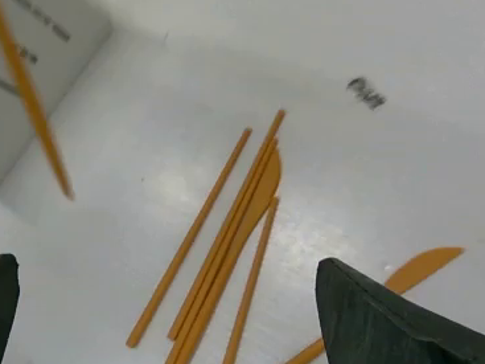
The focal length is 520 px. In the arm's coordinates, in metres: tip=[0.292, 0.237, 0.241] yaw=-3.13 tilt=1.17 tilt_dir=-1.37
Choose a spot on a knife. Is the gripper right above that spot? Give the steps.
Knife: pixel (411, 278)
Where the gripper would land: (316, 307)
Offset right in the picture ≈ 0.061 m
Offset up in the picture ≈ 0.016 m
Picture right, in the arm's axes = (cos(yaw), sin(yaw)) = (cos(-3.13), sin(-3.13)) = (-1.000, -0.012)
Picture up, in the arm's axes = (-sin(yaw), cos(yaw)) = (0.012, -1.000)
Move = offset right × picture right + offset up × picture up = 0.061 × (-1.000, -0.012) + 0.016 × (0.012, -1.000) = (-0.061, -0.017) m
Target = tip + move = (0.292, 0.237) + (-0.061, -0.017) = (0.231, 0.220) m
Distance to move = √((-0.061)² + (-0.017)²) = 0.063 m
Lined up (within 0.02 m)? 0.063 ≥ 0.02, so no
